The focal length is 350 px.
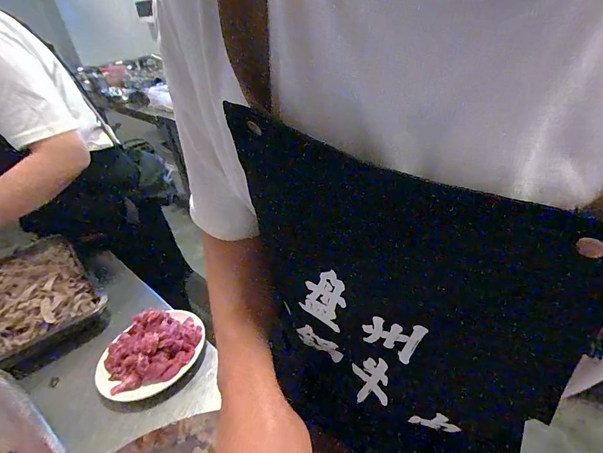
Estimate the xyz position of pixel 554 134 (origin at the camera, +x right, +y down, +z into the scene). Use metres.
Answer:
(0.116, -0.042, 0.146)

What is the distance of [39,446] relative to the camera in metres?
0.512

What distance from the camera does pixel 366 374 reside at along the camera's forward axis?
288 millimetres

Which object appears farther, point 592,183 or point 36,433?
point 36,433

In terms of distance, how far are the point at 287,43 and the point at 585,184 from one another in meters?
0.172

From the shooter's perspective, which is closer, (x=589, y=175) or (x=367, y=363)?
(x=589, y=175)

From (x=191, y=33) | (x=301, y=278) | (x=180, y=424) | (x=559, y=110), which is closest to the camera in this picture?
(x=559, y=110)

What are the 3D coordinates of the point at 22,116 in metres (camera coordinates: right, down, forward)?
(-0.454, -0.182, 0.632)

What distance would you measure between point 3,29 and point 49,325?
49.3cm

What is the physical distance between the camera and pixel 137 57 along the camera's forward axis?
2.495 meters

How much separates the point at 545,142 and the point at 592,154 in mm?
20

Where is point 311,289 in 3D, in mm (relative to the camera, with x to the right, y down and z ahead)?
(9, 50, 273)

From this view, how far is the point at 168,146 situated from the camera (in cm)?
215.8

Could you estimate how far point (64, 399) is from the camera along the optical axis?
22.55 inches

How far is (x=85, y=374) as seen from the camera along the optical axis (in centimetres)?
61.1

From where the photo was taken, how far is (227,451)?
26.1cm

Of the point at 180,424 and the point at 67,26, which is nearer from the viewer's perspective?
the point at 180,424

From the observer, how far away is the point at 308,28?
192mm

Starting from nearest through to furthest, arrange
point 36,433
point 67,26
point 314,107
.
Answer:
point 314,107
point 36,433
point 67,26

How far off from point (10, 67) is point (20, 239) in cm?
37.8

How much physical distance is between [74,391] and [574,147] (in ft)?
2.325

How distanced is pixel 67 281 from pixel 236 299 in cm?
58.3

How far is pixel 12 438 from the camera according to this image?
1.662 feet
